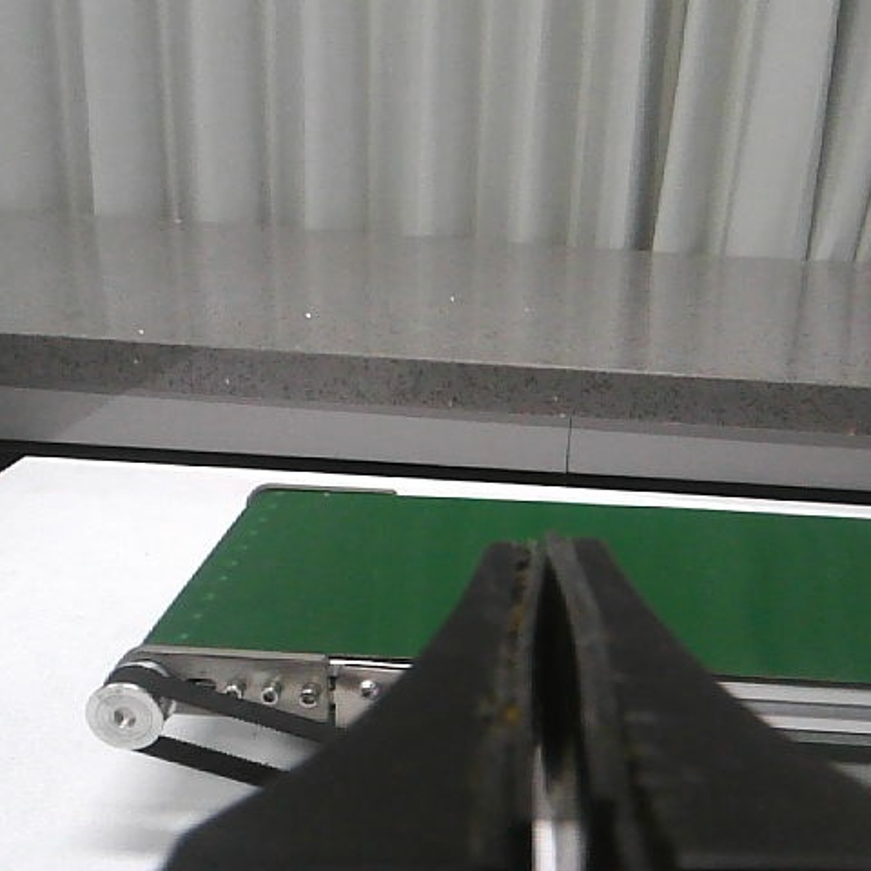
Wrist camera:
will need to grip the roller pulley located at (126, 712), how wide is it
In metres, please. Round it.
0.03 m
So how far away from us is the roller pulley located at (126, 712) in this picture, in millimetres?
321 mm
